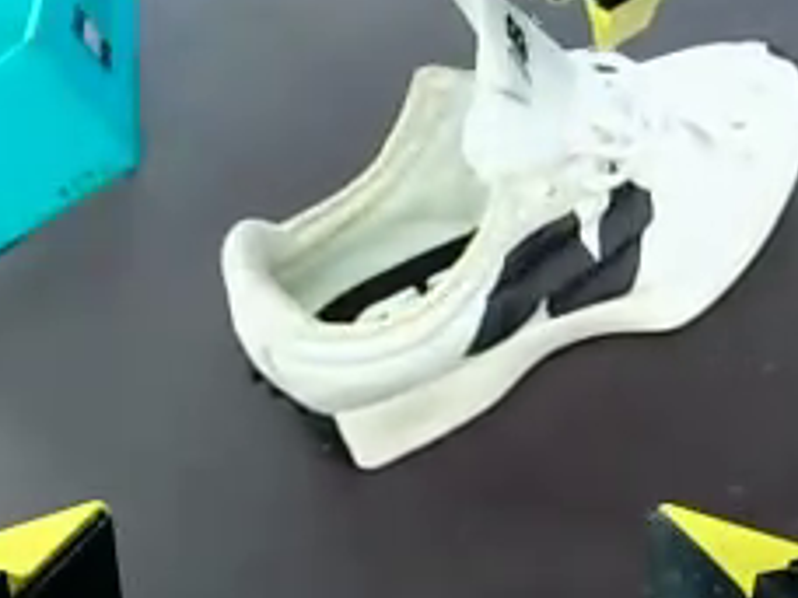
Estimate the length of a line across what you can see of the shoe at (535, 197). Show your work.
True span ~ 22.0 cm
Endpoints: (333, 422), (664, 56)
Span in pixels = sqrt((664 - 333)**2 + (422 - 56)**2) = 493 px
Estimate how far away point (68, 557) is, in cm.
8.9
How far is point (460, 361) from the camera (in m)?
0.30
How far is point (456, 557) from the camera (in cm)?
29.4
